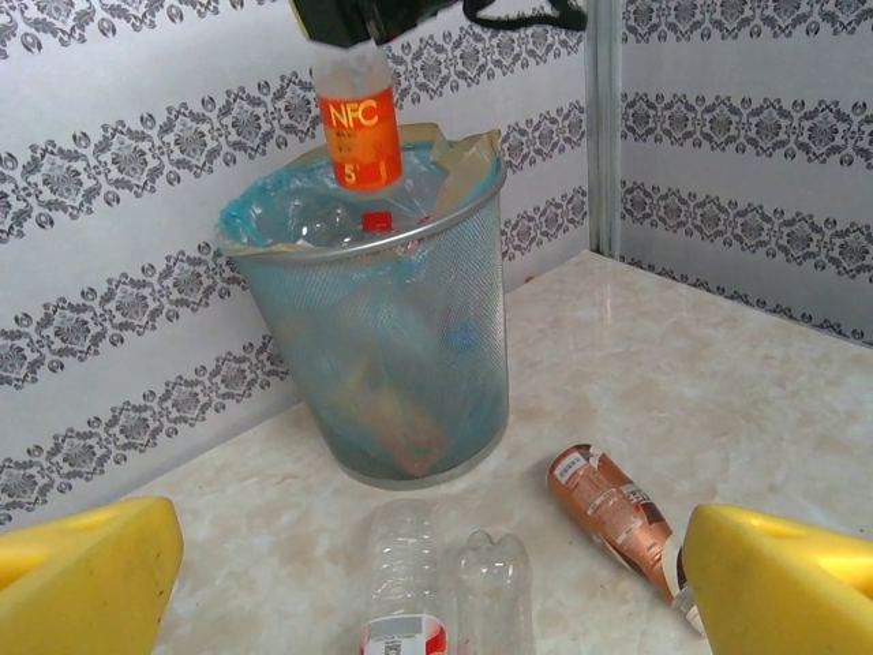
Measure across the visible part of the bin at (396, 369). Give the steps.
Real size ~ 21.1 cm
Edge pixels: (258, 307), (503, 304)
Size in the image = sqrt((503 - 258)**2 + (307 - 304)**2) = 245 px
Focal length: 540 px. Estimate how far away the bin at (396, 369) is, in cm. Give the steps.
Depth = focal length * real size / size in the image = 540 * 21.1 / 245 = 46.5 cm
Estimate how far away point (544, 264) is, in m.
0.89
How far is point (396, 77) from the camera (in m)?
0.63
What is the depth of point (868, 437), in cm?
49.6
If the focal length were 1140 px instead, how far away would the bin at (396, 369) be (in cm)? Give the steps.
Depth = focal length * real size / size in the image = 1140 * 21.1 / 245 = 98.2 cm
